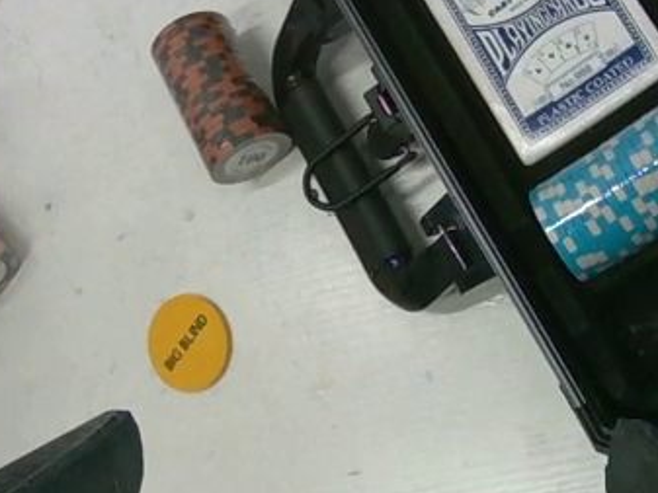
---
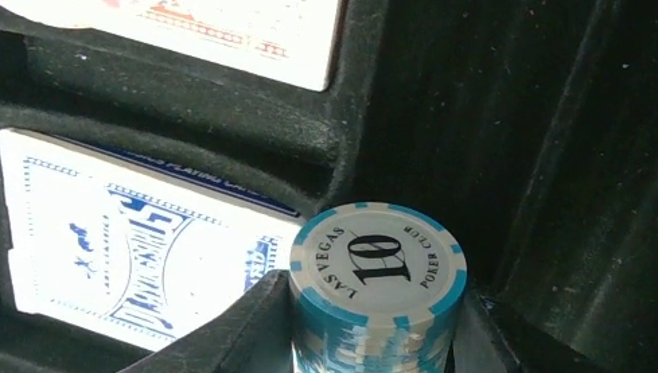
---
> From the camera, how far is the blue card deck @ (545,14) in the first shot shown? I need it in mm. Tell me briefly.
Around 321 mm.
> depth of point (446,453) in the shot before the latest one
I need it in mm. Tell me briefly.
It's about 358 mm away.
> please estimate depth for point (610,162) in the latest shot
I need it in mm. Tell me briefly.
The camera is 133 mm from point (610,162) in the latest shot.
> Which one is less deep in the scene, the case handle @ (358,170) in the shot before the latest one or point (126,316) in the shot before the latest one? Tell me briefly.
The case handle @ (358,170) in the shot before the latest one, it seems.
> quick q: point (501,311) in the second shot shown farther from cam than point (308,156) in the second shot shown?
no
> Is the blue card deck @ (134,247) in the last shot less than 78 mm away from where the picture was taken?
no
